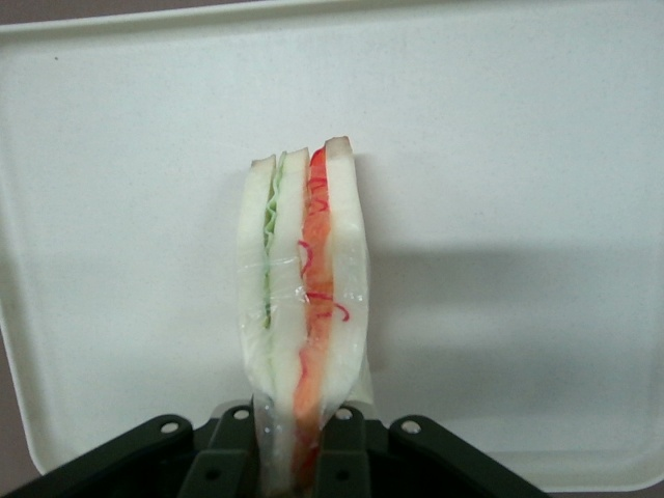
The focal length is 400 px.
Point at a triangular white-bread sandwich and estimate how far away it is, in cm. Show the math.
Position in the image: (303, 258)
Opposite edges: (240, 317), (367, 313)
Span in pixels = √((367 − 240)² + (317 − 313)²) = 127 px
Real span ≈ 4.4 cm
Distance from the camera = focal length × real span / span in pixels = 400 × 4.4 / 127 = 13.9 cm
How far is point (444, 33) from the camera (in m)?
0.195
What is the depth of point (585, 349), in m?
0.221
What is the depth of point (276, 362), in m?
0.127
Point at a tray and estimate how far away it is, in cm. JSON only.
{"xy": [503, 121], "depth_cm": 20.1}
